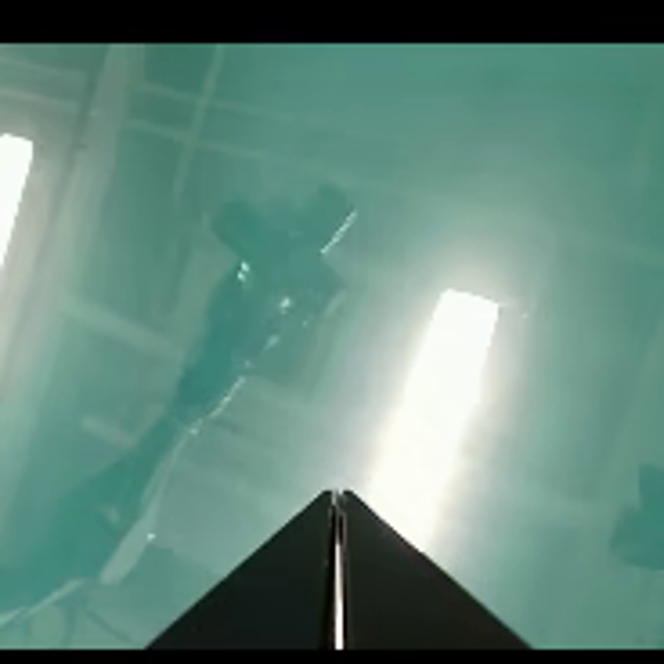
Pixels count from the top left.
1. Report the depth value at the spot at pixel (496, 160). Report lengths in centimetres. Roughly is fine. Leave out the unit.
37
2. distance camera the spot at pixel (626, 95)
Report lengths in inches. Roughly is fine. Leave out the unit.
14
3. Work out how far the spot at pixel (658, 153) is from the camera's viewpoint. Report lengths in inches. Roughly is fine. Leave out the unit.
14
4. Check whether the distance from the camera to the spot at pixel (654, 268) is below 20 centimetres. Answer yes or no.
no
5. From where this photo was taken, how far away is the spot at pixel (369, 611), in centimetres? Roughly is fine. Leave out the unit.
11
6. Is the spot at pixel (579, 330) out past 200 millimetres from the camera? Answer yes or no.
yes
